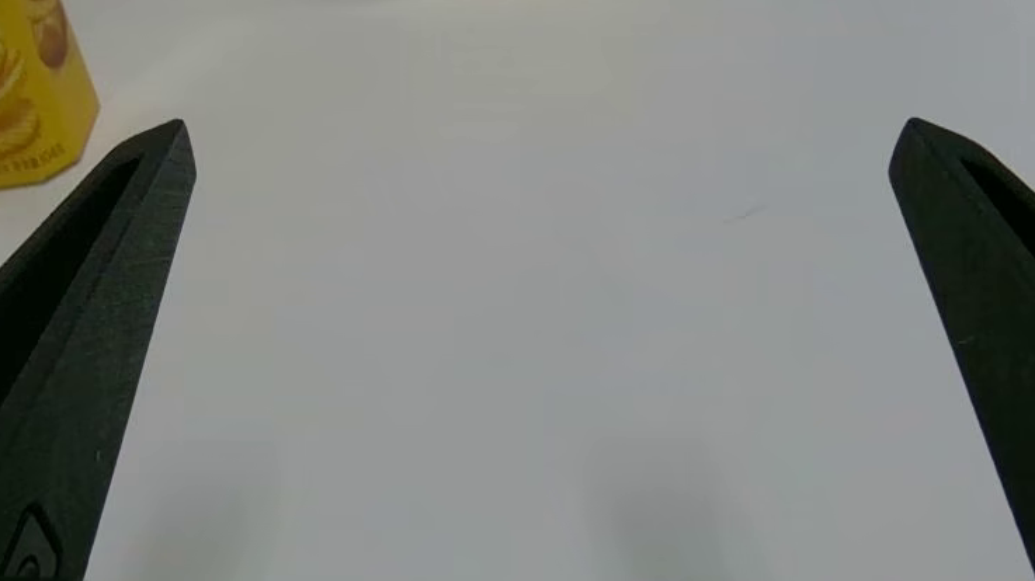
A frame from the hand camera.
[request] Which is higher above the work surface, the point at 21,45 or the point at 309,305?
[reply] point at 21,45
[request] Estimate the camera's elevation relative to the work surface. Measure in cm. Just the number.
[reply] 19.7
